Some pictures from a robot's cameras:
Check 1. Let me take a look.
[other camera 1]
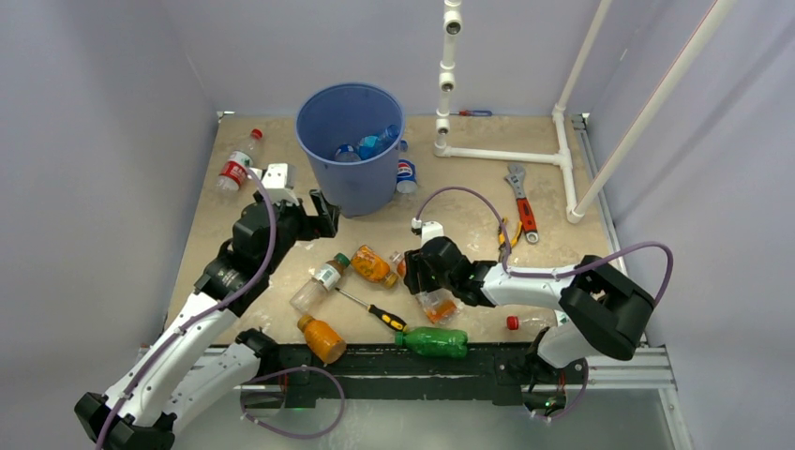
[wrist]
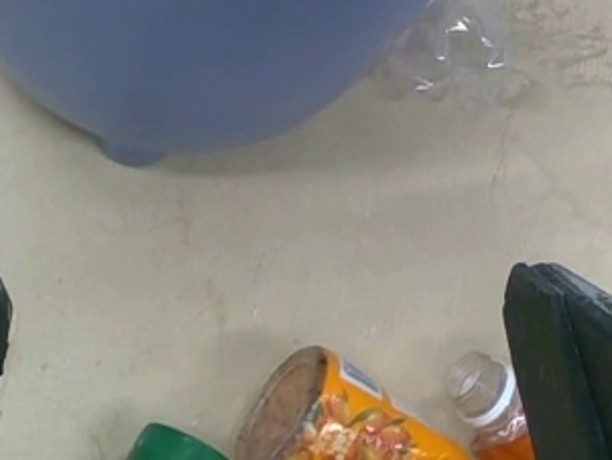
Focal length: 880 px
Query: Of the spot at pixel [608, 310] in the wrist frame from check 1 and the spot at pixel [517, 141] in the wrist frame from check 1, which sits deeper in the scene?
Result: the spot at pixel [517, 141] in the wrist frame from check 1
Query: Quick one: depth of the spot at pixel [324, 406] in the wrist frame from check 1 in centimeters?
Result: approximately 33 centimetres
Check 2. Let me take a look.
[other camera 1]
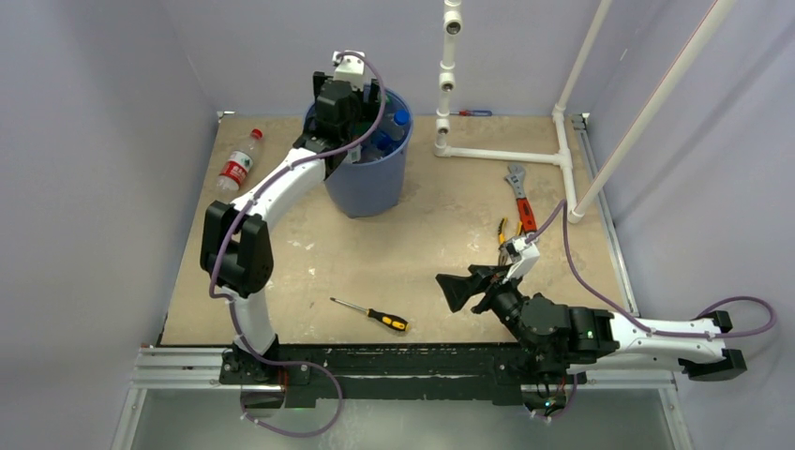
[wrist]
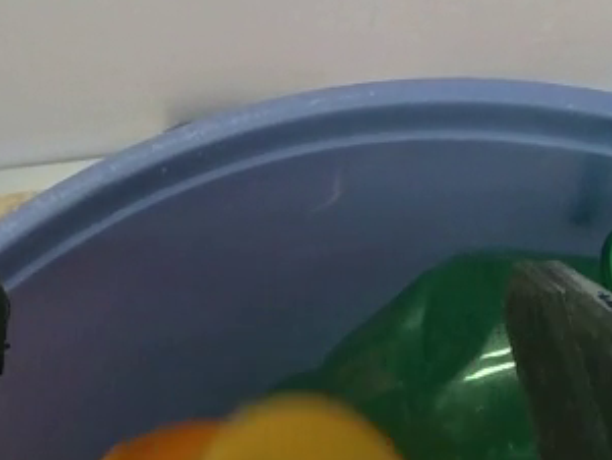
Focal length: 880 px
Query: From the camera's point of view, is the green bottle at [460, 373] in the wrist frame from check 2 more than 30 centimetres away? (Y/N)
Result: N
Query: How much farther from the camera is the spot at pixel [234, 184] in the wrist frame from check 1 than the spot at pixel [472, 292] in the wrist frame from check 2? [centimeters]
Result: 24 centimetres
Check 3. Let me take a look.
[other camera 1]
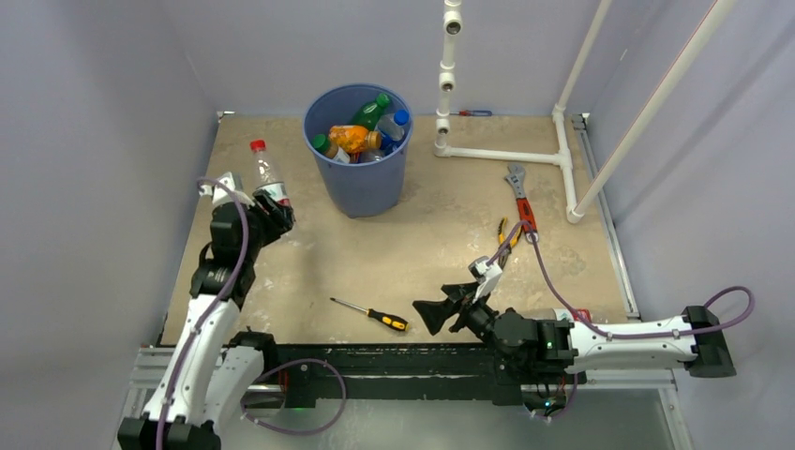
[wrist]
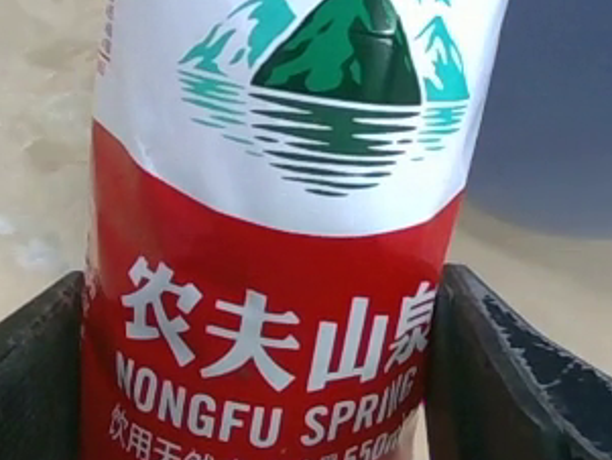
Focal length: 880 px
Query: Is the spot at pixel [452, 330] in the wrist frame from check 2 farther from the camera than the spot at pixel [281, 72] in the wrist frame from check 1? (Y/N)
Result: N
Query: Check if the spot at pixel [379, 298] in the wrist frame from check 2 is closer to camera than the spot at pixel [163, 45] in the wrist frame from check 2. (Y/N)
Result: Y
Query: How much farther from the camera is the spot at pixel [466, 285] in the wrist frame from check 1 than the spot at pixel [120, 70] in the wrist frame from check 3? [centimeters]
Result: 33 centimetres
